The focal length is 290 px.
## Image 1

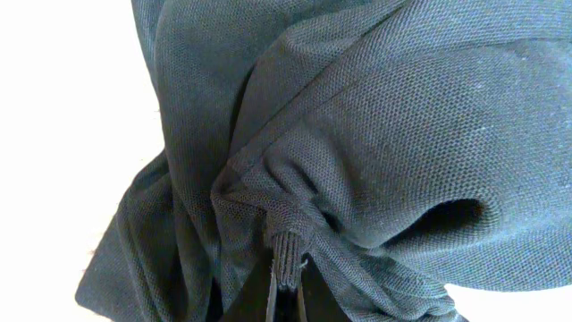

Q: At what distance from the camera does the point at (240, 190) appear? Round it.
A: I'd say 10 centimeters.
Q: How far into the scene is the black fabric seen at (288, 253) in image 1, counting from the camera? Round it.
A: Depth: 8 centimeters.
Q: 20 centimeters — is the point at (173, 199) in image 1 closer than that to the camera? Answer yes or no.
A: yes
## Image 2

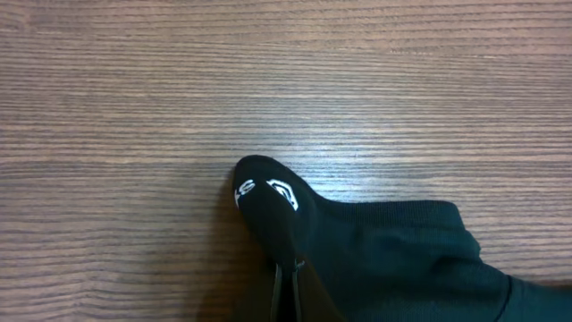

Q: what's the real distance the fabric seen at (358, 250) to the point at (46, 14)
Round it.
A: About 24 centimeters.
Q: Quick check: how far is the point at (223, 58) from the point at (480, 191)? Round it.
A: About 19 centimeters apart.
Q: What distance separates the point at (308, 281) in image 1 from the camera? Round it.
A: About 7 centimeters from the camera.
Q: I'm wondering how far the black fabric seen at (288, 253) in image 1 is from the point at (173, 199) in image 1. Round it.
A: I'd say 6 centimeters.
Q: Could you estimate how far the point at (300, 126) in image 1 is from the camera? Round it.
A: About 9 centimeters from the camera.
